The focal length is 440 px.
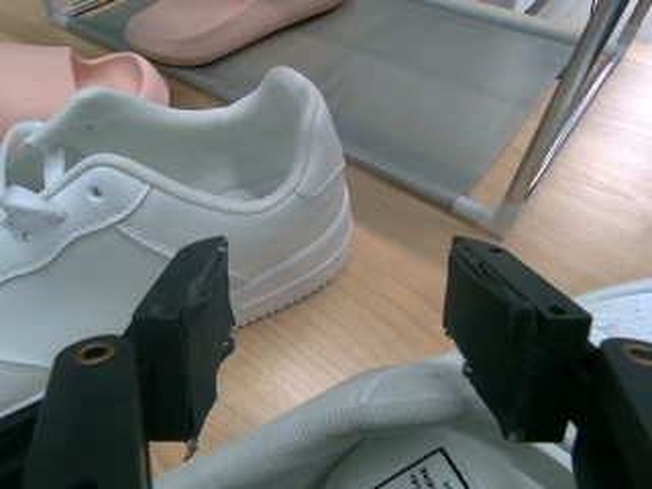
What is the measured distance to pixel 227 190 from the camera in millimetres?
249

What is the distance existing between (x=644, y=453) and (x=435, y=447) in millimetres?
88

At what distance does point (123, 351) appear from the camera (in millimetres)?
63

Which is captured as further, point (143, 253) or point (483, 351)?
point (143, 253)

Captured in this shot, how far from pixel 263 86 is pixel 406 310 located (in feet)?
0.440

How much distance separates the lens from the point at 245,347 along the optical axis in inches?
8.71

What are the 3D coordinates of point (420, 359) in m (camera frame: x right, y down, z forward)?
(0.046, 0.056, 0.219)

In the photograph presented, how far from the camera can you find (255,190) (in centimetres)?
25.1

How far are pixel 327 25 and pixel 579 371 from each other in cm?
43.0

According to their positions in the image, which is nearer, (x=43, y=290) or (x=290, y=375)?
(x=43, y=290)

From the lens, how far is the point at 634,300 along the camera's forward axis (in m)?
0.173

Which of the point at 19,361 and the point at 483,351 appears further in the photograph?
the point at 19,361

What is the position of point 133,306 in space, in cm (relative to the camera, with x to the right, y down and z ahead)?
(-7.6, 2.5, 17.1)

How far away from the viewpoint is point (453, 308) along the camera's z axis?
0.336ft

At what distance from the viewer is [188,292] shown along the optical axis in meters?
0.074

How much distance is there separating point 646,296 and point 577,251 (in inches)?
3.67

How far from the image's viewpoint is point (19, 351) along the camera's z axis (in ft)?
0.532

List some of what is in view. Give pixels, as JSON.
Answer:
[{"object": "white lace-up leather sneaker", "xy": [400, 439]}]
